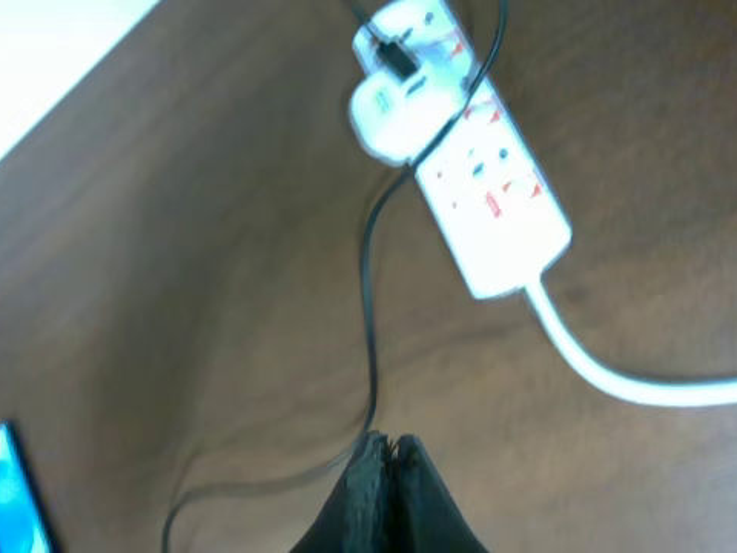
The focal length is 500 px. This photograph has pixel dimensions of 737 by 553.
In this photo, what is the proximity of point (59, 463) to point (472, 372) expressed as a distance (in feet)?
1.392

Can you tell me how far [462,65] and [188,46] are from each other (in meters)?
0.280

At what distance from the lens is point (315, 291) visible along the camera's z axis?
1.257 feet

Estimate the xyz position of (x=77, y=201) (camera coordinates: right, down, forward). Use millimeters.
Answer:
(-294, -76, 518)

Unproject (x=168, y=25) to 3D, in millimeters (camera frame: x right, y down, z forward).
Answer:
(-189, -238, 478)

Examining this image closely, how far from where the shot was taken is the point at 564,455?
0.971 feet

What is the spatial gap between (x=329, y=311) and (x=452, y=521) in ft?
1.042

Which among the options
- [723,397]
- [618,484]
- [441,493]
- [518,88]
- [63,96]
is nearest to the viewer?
[441,493]

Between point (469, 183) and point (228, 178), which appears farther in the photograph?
point (228, 178)

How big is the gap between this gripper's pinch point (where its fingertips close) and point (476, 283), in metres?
0.224

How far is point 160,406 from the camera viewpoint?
17.48 inches

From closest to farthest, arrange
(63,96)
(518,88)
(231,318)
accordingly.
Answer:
(518,88)
(231,318)
(63,96)

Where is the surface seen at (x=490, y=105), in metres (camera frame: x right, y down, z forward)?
(0.077, -0.107, 0.307)

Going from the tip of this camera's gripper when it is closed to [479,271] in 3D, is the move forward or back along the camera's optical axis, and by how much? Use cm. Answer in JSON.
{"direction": "forward", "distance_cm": 21.1}

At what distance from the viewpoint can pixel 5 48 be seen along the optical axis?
47.0cm

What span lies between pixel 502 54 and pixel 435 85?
7.6 centimetres

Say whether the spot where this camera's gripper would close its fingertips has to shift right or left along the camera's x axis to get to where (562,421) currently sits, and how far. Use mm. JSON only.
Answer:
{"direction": "right", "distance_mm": 114}

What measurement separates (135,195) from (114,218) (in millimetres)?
35

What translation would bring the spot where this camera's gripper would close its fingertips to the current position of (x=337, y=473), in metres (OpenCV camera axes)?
(-0.028, 0.108, 0.268)

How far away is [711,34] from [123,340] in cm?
50.8

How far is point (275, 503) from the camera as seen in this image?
38.4 cm

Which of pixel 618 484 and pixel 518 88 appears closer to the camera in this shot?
pixel 618 484

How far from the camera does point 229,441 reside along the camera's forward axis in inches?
16.04

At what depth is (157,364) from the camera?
1.476 ft

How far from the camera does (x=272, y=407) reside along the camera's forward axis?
15.42 inches

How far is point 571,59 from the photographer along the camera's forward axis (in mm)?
309

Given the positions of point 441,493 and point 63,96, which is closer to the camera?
point 441,493
